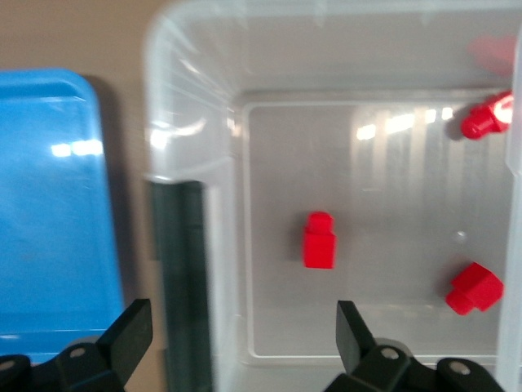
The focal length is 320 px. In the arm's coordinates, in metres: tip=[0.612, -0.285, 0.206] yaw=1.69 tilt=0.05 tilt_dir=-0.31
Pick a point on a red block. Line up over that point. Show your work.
Red block: pixel (320, 237)
Going straight down, the gripper lands at: (258, 229)
Error right in the image ≈ 0.065 m
Error up in the image ≈ -0.001 m
Image right, in the arm's axes = (cos(yaw), sin(yaw)) = (cos(1.69), sin(1.69)) = (-0.119, 0.993)
Image up, in the arm's axes = (-sin(yaw), cos(yaw)) = (-0.993, -0.119)
Move = error right × image right + error up × image up = 0.065 × (-0.119, 0.993) + (-0.001) × (-0.993, -0.119) = (-0.007, 0.065) m
New position = tip + move = (0.612, -0.285) + (-0.007, 0.065) = (0.605, -0.220) m
Distance to move = √((-0.007)² + 0.065²) = 0.065 m
Lined up already (within 0.02 m)? 0.065 ≥ 0.02, so no
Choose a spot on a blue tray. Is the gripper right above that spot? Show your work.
Blue tray: pixel (60, 289)
Going straight down, the gripper lands at: (258, 229)
Error right in the image ≈ -0.249 m
Error up in the image ≈ -0.075 m
Image right, in the arm's axes = (cos(yaw), sin(yaw)) = (cos(1.69), sin(1.69)) = (-0.119, 0.993)
Image up, in the arm's axes = (-sin(yaw), cos(yaw)) = (-0.993, -0.119)
Move = error right × image right + error up × image up = -0.249 × (-0.119, 0.993) + (-0.075) × (-0.993, -0.119) = (0.104, -0.238) m
New position = tip + move = (0.612, -0.285) + (0.104, -0.238) = (0.716, -0.523) m
Distance to move = √(0.104² + (-0.238)²) = 0.260 m
Lined up (within 0.02 m)? 0.260 ≥ 0.02, so no
